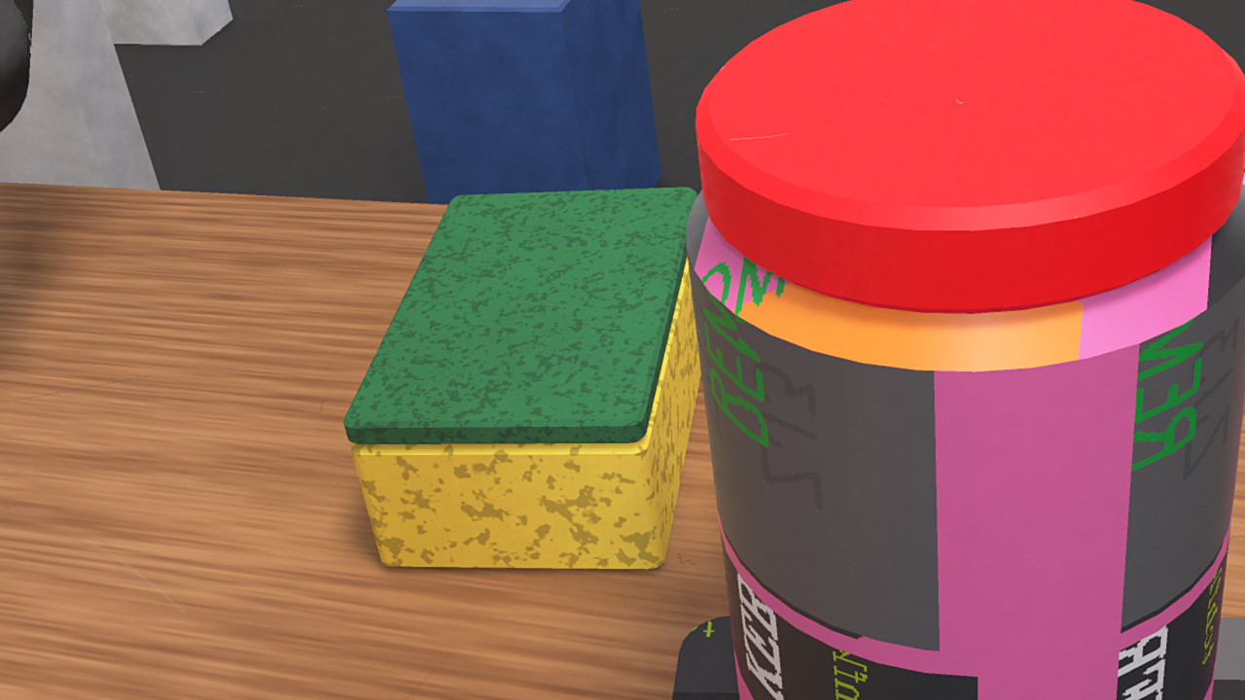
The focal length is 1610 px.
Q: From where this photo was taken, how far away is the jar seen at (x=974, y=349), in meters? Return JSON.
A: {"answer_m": 0.196}
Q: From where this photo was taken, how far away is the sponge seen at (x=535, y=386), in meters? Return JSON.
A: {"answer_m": 0.332}
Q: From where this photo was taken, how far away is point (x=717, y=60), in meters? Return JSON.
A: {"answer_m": 2.518}
